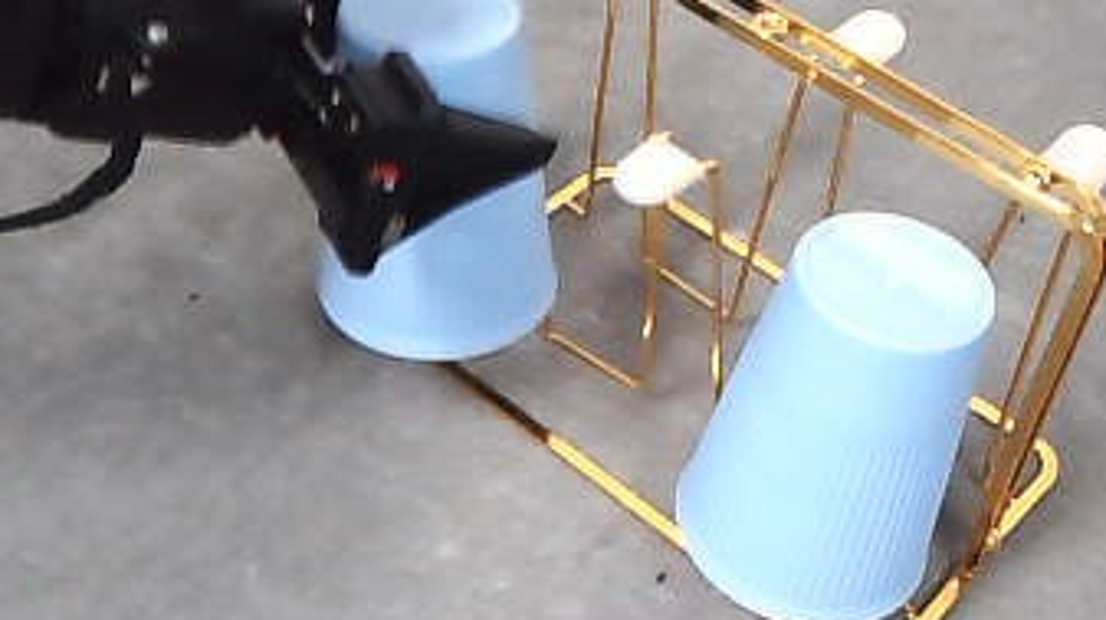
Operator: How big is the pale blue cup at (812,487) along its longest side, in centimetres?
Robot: 12.4 centimetres.
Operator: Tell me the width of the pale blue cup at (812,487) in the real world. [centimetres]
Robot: 6.7 centimetres.
